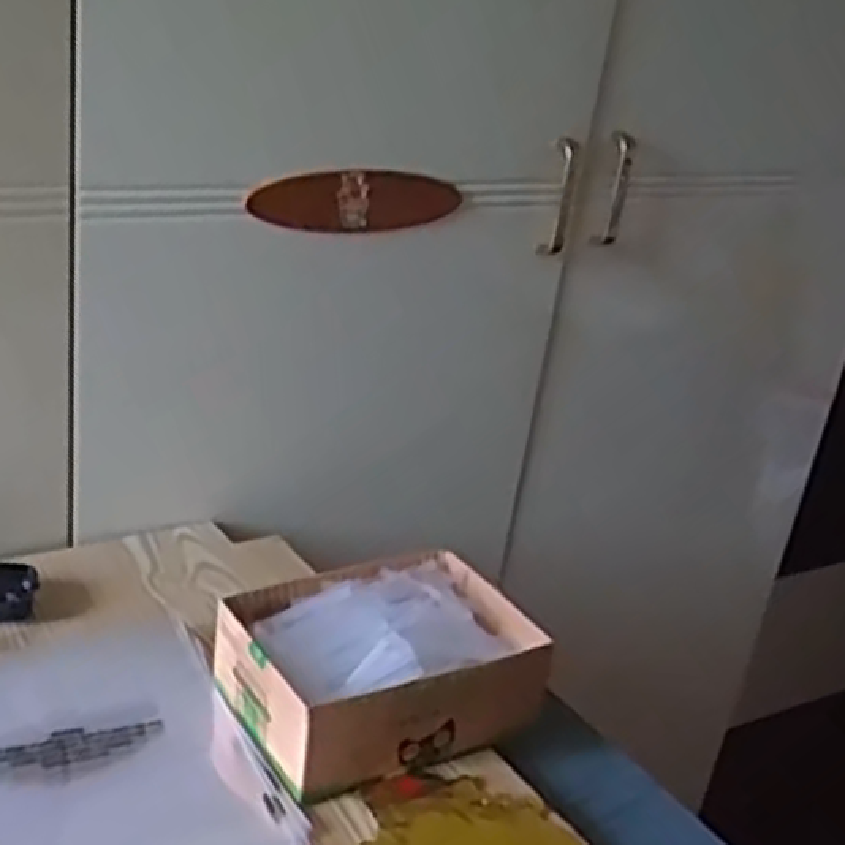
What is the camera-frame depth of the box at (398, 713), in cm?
70.4
